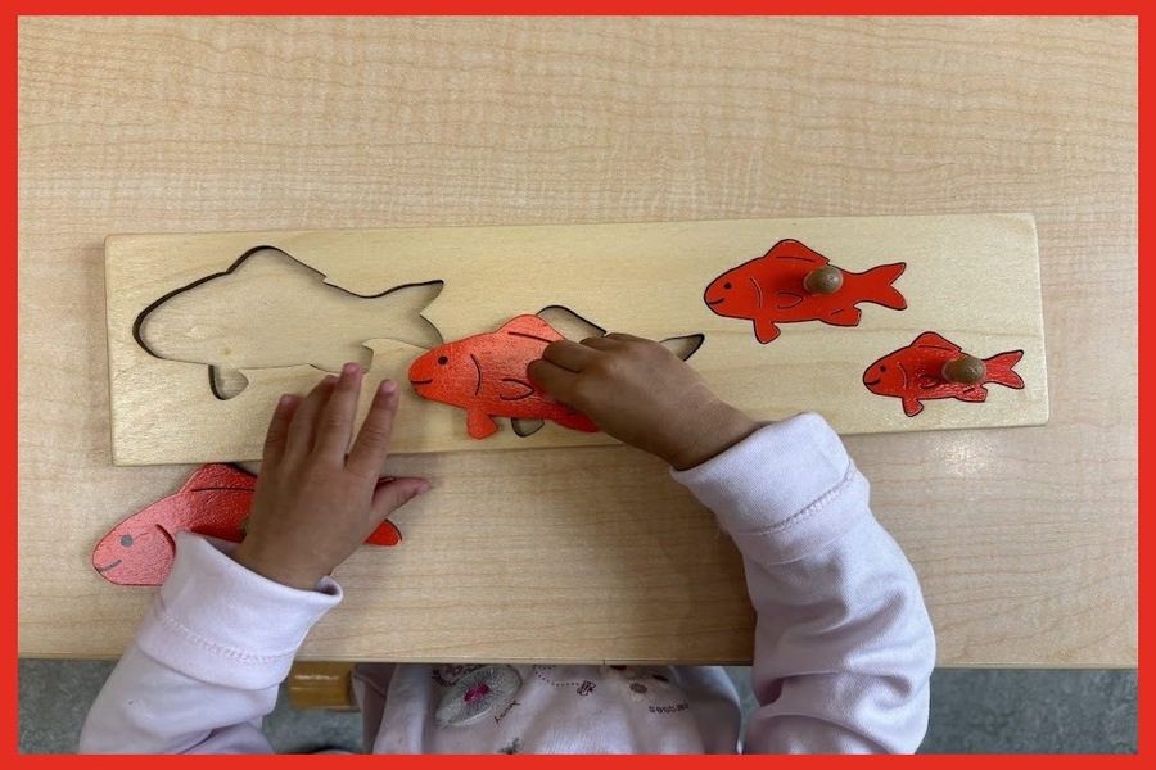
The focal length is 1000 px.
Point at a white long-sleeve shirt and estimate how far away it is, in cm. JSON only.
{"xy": [799, 657], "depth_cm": 43.3}
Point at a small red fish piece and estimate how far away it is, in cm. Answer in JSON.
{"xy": [185, 512], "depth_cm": 45.3}
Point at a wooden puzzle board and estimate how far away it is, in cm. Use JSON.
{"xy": [600, 291], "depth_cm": 46.3}
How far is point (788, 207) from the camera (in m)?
0.474
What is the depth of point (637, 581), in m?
0.458
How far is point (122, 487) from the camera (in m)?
0.456
